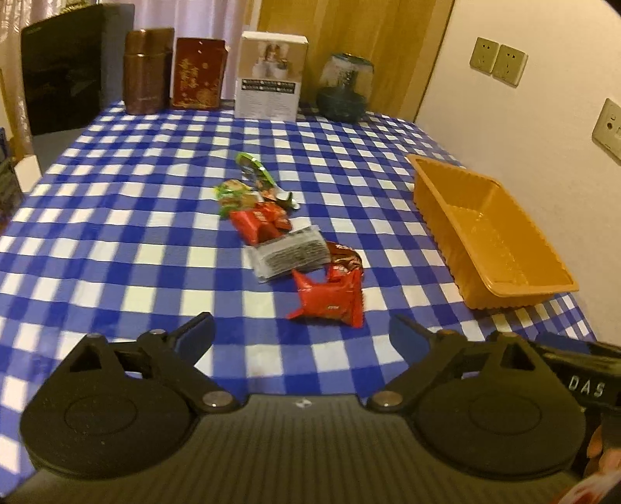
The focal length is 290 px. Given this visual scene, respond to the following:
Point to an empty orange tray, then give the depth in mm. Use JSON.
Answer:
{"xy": [501, 268], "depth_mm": 356}

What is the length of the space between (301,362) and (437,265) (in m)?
0.218

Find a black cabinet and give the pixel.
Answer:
(62, 62)

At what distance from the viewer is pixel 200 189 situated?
361 mm

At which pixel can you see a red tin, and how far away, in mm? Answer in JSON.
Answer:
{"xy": [199, 74], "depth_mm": 506}

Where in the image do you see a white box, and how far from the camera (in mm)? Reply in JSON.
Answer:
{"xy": [272, 76], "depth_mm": 511}

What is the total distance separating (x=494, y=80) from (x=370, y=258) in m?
0.567

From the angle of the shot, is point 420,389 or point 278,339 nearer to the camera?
point 420,389

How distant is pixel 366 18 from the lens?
1.805 ft

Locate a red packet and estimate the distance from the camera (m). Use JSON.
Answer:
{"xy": [330, 301], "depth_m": 0.238}

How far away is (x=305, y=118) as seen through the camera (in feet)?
2.046

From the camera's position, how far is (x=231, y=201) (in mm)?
334

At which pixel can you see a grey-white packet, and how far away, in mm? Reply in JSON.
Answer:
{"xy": [289, 256], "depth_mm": 278}

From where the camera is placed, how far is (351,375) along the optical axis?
8.49 inches

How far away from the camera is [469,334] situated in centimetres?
26.1

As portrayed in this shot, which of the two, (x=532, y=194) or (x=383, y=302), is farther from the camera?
(x=532, y=194)

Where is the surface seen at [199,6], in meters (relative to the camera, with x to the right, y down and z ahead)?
(-0.497, -1.163, 0.982)

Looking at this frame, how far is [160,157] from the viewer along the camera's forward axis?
0.402 metres

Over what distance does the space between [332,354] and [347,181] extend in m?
0.289

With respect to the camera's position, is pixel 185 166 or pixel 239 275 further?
pixel 185 166

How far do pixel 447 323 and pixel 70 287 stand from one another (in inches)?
15.01

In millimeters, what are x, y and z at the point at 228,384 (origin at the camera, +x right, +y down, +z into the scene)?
(-54, 104, 193)

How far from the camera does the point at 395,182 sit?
0.473 metres
